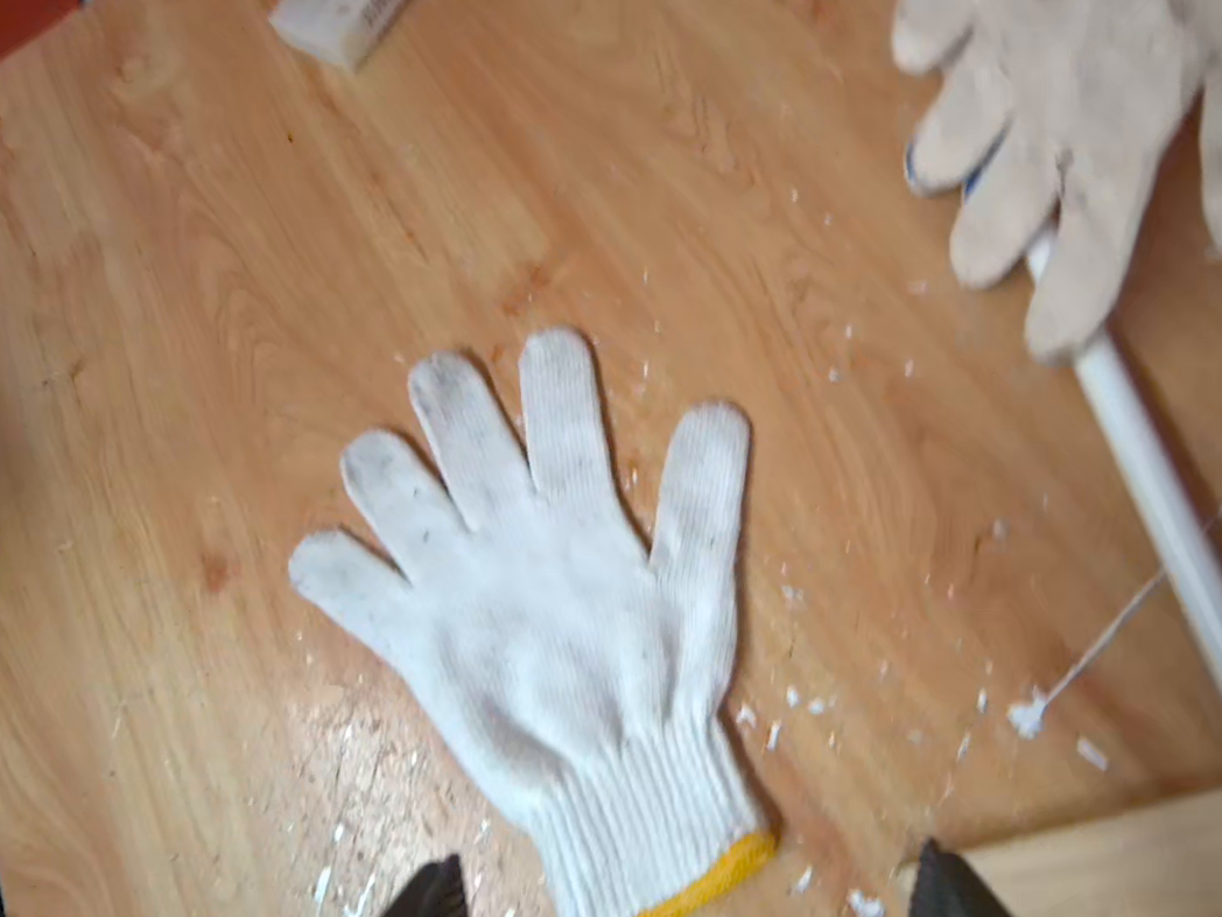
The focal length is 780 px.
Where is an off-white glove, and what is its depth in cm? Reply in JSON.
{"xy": [561, 642], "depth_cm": 28.4}
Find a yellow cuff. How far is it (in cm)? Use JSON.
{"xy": [755, 846], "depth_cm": 24.3}
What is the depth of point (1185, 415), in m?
0.27
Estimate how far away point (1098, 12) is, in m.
0.20
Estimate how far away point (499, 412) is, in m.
0.32
